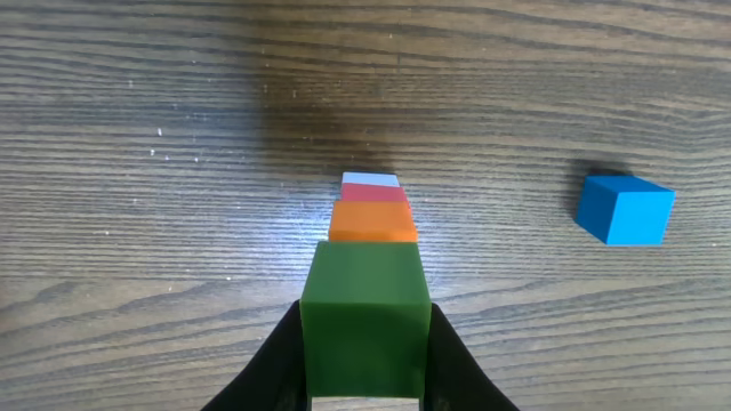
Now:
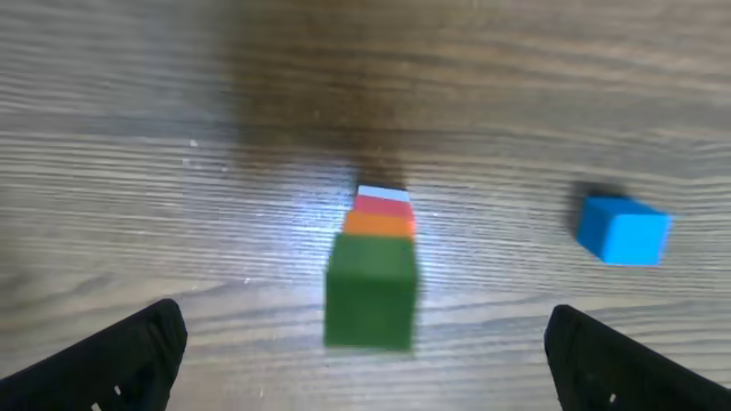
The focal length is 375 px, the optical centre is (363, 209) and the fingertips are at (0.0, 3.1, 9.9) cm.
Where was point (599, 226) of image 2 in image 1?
[600, 207]
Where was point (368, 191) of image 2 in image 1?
[354, 178]
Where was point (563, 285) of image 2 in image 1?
[562, 269]
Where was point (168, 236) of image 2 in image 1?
[138, 235]
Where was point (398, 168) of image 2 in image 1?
[385, 151]
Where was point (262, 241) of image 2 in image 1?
[242, 236]
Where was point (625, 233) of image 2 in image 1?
[627, 213]
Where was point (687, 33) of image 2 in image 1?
out of view
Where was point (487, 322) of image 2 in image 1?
[484, 311]
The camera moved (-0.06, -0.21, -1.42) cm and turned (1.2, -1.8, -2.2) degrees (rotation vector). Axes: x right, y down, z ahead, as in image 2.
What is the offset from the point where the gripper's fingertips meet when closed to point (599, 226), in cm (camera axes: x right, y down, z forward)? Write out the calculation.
Match in image 1: (600, 207)
Lens distortion: small
Corrected for the turn = (600, 207) rotated by (-1.2, 1.8, 2.2) degrees = (617, 224)
Parallax in x = 617 - 599 = 18 px
Pixels from centre = 617 - 363 = 254 px
Depth = (focal length * move right - pixels from centre * move ahead) / parallax = (375 * (-0.06) - 254 * (-1.42)) / 18 = (-22.5 - (-360.68)) / 18 = 338.18 / 18 = 18.8 cm
Right of the camera = (x - centre x) * depth / focal length = (599 - 363) * 18.8 / 375 = 11.8 cm
Down from the camera = (y - centre y) * depth / focal length = (226 - 209) * 18.8 / 375 = 0.9 cm
Offset = (right, down, depth) - fingertips = (11.8, 0.9, 18.8) - (0.0, 3.1, 9.9) = (11.8, -2.2, 8.9) cm
Between the fingers? no
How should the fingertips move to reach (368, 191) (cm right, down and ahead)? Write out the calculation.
Match in image 1: (354, 178)
Lens distortion: small
Corrected for the turn = (354, 178) rotated by (-1.2, 1.8, 2.2) degrees = (367, 186)
Parallax in y = 186 - 191 = -5 px, too small to triangulate
Depth by eye ≈ 19.0 cm
Right of the camera = (x - centre x) * depth / focal length = (368 - 363) * 19.0 / 375 = 0.3 cm
Down from the camera = (y - centre y) * depth / focal length = (191 - 209) * 19.0 / 375 = -0.9 cm
Offset = (right, down, depth) - fingertips = (0.3, -0.9, 19.0) - (0.0, 3.1, 9.9) = (0.3, -4.0, 9.1) cm
Between the fingers? no
